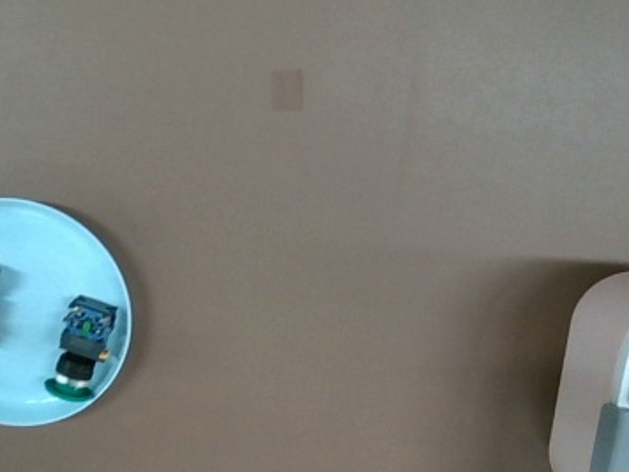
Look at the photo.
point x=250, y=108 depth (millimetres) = 527
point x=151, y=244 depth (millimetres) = 536
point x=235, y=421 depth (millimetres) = 560
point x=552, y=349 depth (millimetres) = 568
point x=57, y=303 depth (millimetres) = 535
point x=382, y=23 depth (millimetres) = 525
